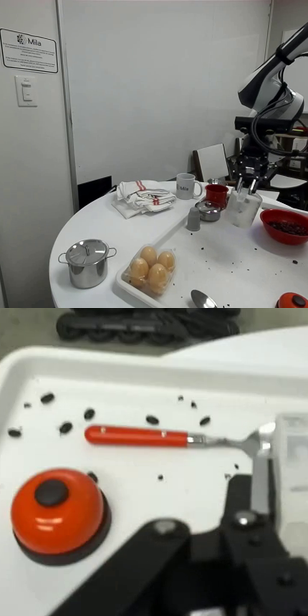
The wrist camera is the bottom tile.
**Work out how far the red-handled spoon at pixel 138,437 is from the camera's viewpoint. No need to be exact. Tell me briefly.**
17 inches, roughly.

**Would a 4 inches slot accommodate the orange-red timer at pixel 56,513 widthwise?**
Yes.

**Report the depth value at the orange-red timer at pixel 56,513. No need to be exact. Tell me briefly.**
Maybe 14 inches.

